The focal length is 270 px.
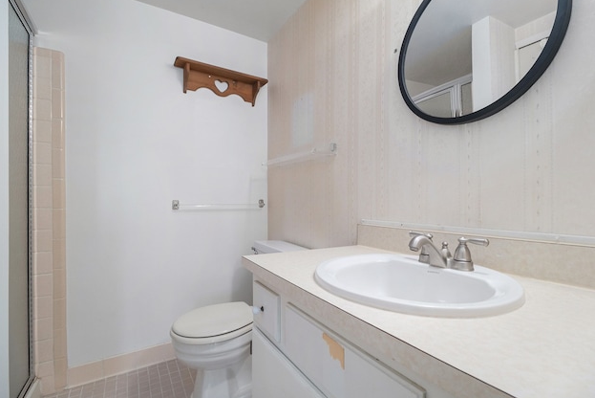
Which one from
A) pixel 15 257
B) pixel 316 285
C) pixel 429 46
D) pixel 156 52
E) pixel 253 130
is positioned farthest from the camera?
pixel 253 130

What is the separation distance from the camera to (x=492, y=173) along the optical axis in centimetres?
83

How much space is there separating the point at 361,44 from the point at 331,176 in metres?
0.65

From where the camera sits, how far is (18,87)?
1273 mm

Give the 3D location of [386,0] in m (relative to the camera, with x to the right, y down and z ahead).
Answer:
(0.38, -0.85, 1.16)

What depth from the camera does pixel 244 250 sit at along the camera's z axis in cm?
206

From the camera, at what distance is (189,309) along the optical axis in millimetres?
1844

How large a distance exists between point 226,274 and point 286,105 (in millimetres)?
1273

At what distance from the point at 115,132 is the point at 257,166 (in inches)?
36.5

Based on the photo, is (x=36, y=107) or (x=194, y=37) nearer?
(x=36, y=107)

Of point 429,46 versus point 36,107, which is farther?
point 36,107

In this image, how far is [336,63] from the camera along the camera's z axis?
1.46 meters

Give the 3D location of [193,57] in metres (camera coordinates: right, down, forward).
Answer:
(-0.72, -0.97, 1.88)

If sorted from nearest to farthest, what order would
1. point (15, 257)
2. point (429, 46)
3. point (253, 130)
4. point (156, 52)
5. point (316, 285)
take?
1. point (316, 285)
2. point (429, 46)
3. point (15, 257)
4. point (156, 52)
5. point (253, 130)

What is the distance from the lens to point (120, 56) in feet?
5.45

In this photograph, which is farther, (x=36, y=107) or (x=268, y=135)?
(x=268, y=135)

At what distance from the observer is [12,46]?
3.98ft

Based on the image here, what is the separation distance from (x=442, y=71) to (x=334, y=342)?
958mm

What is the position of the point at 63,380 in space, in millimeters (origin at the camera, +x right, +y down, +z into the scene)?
(-1264, 978, 1490)

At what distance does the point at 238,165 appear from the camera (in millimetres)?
2032

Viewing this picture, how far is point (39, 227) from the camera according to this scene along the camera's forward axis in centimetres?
143

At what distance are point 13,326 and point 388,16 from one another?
208 centimetres

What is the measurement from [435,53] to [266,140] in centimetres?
139
